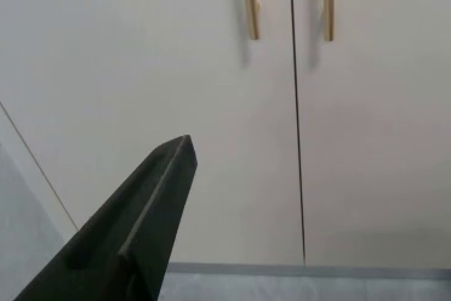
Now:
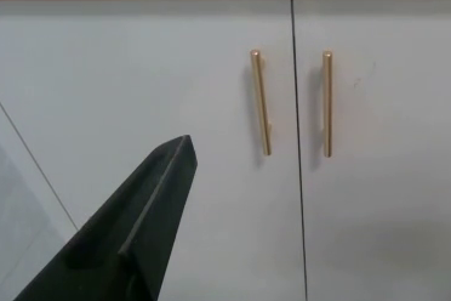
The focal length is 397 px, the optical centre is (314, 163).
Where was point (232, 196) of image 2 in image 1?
[214, 107]
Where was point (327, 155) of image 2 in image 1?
[329, 41]
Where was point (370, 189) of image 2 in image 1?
[379, 98]
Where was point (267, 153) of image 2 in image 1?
[254, 38]
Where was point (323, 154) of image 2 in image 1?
[322, 41]
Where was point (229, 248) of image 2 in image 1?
[213, 181]
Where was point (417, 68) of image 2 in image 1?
out of view
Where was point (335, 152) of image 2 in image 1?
[337, 36]
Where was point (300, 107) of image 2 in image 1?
out of view
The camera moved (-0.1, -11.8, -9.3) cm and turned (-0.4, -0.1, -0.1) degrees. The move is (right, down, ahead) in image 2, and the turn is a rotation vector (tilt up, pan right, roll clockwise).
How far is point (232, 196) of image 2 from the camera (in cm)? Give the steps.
Match in image 1: (214, 107)
Lens distortion: small
Corrected for the turn = (214, 107) rotated by (0.4, 0.1, 0.1) degrees = (215, 104)
Parallax in y = 104 − 196 = -92 px
Pixels from centre = 104 − 163 = -59 px
Depth = (focal length × move down − pixels from centre × move ahead) / parallax = (397 × (-11.8) − (-59) × (-9.3)) / (-92) = (-4684.6 − 548.7) / (-92) = -5233.3 / (-92) = 56.9 cm
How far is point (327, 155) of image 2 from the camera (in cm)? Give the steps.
Match in image 1: (329, 41)
Lens distortion: small
Corrected for the turn = (329, 41) rotated by (0.4, 0.1, 0.1) degrees = (330, 38)
Parallax in y = 38 − 155 = -117 px
Pixels from centre = 38 − 163 = -125 px
Depth = (focal length × move down − pixels from centre × move ahead) / parallax = (397 × (-11.8) − (-125) × (-9.3)) / (-117) = (-4684.6 − 1162.5) / (-117) = -5847.1 / (-117) = 50.0 cm
